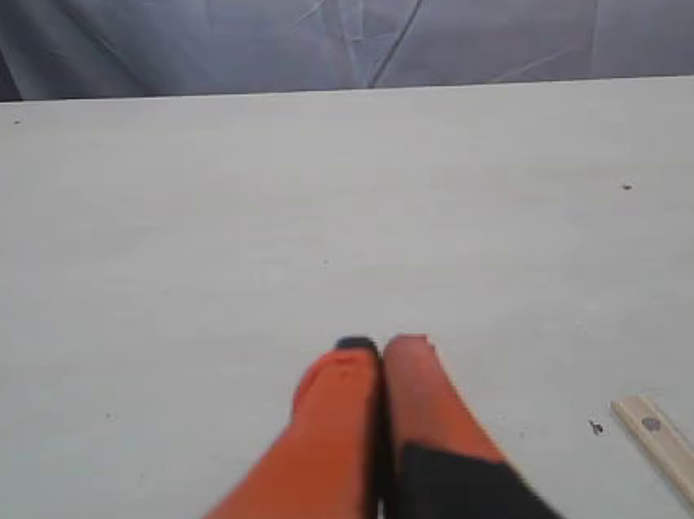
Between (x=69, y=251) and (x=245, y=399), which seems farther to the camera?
(x=69, y=251)

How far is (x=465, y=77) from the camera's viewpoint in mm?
838

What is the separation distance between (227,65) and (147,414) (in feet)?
1.755

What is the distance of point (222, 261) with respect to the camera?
475 millimetres

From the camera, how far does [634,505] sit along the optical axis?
0.333 m

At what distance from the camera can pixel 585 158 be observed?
57.7 centimetres

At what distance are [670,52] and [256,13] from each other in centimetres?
44.3

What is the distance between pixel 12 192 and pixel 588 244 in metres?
0.375

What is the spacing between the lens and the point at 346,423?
9.1cm

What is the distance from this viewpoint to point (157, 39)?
82.3 cm

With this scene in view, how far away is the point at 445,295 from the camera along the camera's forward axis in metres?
0.445

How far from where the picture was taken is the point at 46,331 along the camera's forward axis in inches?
16.72

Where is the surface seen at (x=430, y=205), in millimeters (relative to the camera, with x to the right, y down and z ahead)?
(55, -35, 525)

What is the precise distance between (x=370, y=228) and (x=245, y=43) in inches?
15.64

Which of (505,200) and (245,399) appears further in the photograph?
(505,200)

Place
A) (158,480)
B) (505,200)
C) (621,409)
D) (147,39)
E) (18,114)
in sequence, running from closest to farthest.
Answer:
1. (158,480)
2. (621,409)
3. (505,200)
4. (18,114)
5. (147,39)

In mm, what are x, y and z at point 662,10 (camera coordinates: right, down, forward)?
(330, -260, 812)

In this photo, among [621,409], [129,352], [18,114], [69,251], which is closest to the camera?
[621,409]

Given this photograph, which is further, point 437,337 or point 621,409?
point 437,337

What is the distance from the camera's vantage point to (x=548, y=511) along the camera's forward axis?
7.7 cm

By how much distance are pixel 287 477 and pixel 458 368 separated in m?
0.325

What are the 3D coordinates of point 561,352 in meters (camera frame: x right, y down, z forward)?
(0.108, 0.046, 0.408)

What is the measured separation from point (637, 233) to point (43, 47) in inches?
25.86
